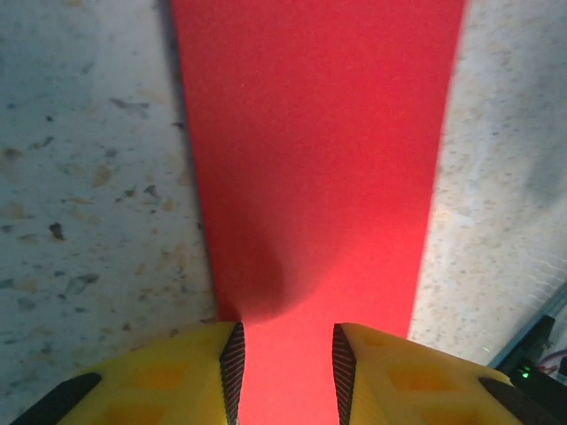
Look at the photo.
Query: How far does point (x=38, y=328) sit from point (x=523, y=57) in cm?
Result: I'd say 19.1 centimetres.
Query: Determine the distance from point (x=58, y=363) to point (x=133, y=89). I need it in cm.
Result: Approximately 5.7 centimetres.
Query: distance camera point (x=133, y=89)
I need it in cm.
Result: Somewhere near 6.1 centimetres.
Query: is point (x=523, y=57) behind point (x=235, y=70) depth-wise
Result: Yes.
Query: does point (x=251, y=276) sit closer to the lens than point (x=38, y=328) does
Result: No.
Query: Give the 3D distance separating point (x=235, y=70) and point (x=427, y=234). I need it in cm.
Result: approx 11.2 centimetres
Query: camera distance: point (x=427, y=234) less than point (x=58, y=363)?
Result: No.
